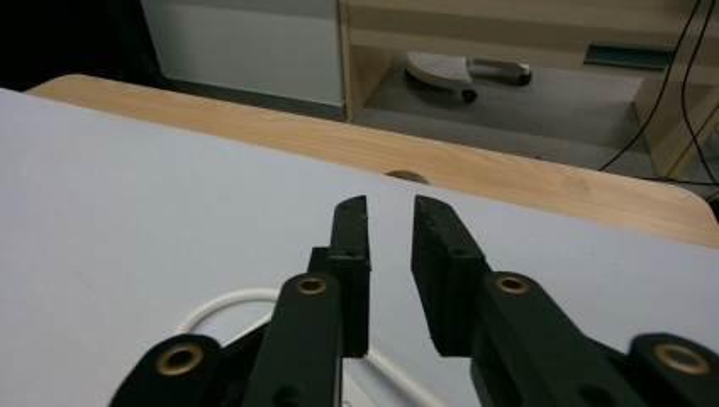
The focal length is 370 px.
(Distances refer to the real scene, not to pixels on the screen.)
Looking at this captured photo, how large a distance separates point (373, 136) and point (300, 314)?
35.4 cm

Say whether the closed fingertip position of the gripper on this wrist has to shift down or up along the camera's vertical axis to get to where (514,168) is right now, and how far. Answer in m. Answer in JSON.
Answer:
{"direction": "up", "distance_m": 0.040}

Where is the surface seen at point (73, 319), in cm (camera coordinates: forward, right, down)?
(22.3, -17.4, 7.1)

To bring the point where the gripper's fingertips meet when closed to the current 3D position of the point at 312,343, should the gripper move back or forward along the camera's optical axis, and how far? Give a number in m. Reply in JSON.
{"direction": "back", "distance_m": 0.056}

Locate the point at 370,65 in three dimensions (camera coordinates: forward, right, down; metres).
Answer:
(1.654, 0.052, -0.619)

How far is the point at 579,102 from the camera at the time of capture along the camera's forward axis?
1666 mm

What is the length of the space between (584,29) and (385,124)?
74.9cm

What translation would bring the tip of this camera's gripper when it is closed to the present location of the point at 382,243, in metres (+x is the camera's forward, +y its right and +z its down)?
(0.151, 0.008, 0.022)

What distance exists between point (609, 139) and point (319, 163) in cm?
152.5

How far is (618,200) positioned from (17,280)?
1.522 feet

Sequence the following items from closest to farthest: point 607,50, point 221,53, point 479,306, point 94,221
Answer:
1. point 479,306
2. point 94,221
3. point 607,50
4. point 221,53

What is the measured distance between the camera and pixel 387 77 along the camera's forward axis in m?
1.893

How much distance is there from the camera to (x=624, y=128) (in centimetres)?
150.3

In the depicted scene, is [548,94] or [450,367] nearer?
[450,367]

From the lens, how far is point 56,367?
7.93 inches

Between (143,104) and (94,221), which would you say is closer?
(94,221)

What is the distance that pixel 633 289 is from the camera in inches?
9.05

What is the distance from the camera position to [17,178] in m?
0.328

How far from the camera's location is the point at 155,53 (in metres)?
1.480

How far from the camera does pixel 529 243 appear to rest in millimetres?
260

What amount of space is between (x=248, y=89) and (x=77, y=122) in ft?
4.237

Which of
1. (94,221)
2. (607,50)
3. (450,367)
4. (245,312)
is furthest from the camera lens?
(607,50)

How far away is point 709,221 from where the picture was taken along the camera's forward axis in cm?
29.9

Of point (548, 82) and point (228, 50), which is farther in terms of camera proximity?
point (548, 82)

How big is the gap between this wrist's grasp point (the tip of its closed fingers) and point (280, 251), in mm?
163

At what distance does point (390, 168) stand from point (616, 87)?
193.5 centimetres

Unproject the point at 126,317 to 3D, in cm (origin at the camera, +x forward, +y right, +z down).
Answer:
(22.3, -14.2, 7.0)
